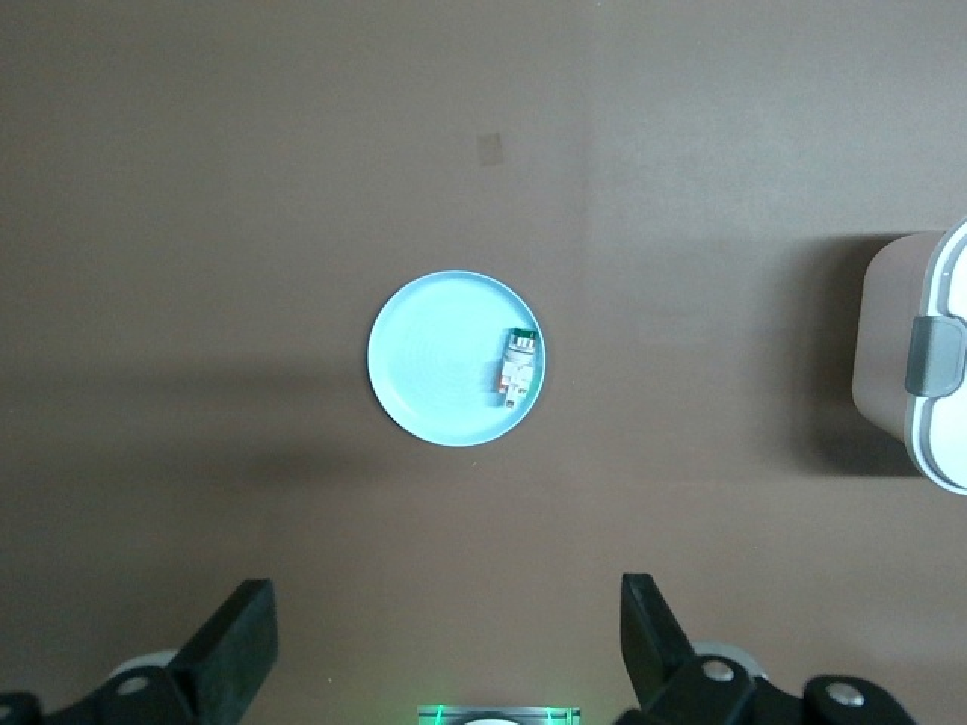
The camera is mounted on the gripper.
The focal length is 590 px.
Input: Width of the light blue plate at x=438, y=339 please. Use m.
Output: about 0.186 meters
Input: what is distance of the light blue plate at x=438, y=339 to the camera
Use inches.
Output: about 24.4 inches
